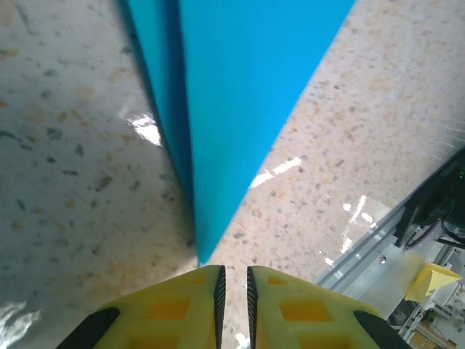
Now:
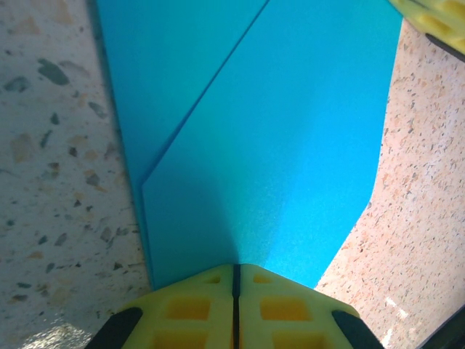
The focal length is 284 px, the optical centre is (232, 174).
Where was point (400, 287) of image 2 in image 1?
[409, 100]
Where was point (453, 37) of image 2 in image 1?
out of view
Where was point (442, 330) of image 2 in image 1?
[421, 188]
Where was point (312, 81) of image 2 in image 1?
out of view
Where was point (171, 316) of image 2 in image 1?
on the gripper
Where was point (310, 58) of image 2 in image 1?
out of view
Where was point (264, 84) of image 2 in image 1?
out of view
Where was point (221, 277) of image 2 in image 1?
on the gripper
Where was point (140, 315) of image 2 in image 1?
on the gripper
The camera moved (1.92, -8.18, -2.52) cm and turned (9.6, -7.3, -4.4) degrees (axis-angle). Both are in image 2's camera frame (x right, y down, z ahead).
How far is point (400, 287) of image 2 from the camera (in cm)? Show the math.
Same point in image 1: (409, 100)
Lens distortion: small
Without the rotation = (409, 100) rotated by (-9.6, 7.3, 4.4) degrees = (462, 161)
Disparity in y = 161 - 287 = -126 px
Pixels from centre = 161 - 174 = -13 px
Depth = (focal length * move down - pixels from centre * move ahead) / disparity = (284 * (-8.18) - (-13) * (-2.52)) / (-126) = (-2323.12 - 32.76) / (-126) = -2355.88 / (-126) = 18.7 cm
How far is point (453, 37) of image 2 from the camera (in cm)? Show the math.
Same point in image 1: out of view, so can't triangulate
Depth: about 8.3 cm
